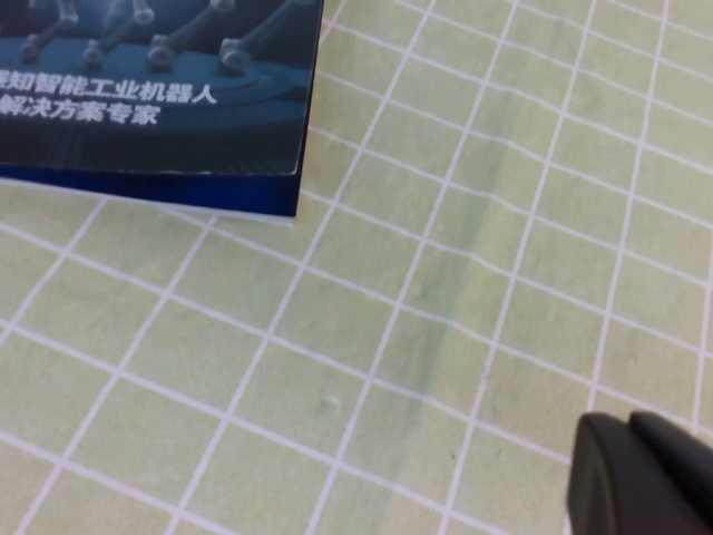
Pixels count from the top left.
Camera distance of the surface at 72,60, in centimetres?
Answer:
The surface at 72,60 sits about 34.2 cm away.
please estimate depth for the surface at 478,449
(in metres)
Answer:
That's 0.293 m.
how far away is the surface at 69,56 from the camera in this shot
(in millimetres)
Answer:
343 mm.
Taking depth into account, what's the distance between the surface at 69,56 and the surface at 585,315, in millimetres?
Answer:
Estimated: 288 mm.
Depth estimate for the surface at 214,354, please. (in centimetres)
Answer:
Depth: 29.3 cm.
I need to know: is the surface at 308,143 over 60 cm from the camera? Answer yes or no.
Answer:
No
